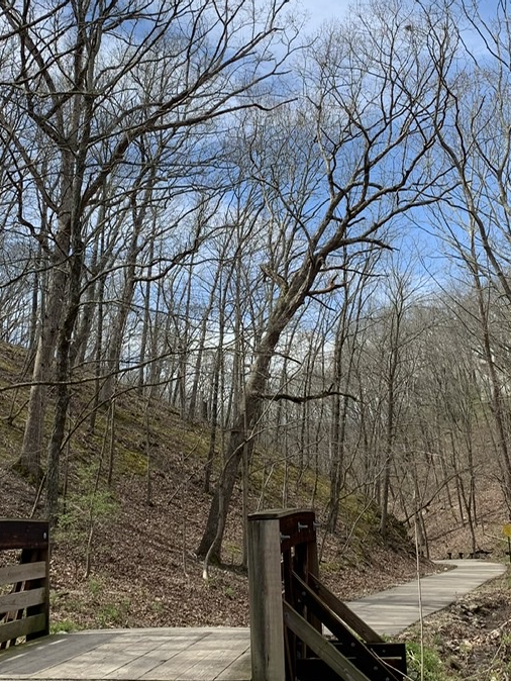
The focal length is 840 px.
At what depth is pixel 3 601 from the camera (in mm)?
6991

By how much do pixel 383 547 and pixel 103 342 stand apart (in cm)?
1249

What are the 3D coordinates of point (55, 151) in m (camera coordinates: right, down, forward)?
(-3.27, -3.09, 13.49)

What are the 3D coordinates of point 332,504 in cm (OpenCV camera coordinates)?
(248, 528, 2775)

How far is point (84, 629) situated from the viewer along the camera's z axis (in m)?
9.29

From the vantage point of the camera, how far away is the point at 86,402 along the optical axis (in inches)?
962

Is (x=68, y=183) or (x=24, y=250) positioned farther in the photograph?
(x=24, y=250)

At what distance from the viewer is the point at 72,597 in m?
11.7

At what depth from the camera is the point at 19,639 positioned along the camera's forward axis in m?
7.69

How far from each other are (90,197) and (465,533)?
35.3 metres

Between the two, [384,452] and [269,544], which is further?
[384,452]

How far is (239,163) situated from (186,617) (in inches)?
437

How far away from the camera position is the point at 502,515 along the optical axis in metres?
44.8

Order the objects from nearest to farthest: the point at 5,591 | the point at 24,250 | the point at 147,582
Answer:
the point at 5,591, the point at 147,582, the point at 24,250

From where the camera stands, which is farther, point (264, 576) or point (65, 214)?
point (65, 214)

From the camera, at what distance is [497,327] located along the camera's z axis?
20141 millimetres

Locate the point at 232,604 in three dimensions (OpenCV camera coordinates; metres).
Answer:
(-0.41, 4.56, 14.94)

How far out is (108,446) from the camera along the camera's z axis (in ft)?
75.1

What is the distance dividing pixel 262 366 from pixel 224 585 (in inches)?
165

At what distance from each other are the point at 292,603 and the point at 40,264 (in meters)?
14.5

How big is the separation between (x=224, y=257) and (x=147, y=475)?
638 cm

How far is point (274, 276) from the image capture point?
17686 millimetres

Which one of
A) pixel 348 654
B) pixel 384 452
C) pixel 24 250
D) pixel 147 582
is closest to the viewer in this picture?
pixel 348 654
